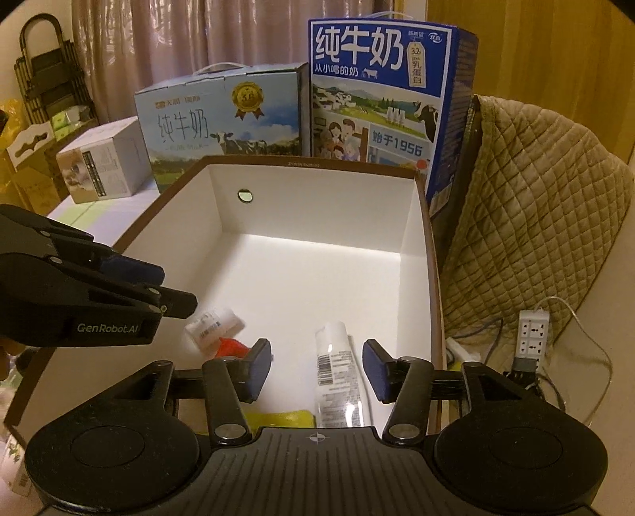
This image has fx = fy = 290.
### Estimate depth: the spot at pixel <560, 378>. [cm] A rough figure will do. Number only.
53

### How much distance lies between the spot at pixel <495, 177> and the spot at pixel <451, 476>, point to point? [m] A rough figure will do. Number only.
0.50

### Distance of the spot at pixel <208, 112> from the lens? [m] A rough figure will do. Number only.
0.37

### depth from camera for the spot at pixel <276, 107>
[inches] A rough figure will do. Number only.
14

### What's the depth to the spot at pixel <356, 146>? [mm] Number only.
402

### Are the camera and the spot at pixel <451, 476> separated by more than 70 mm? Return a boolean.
false

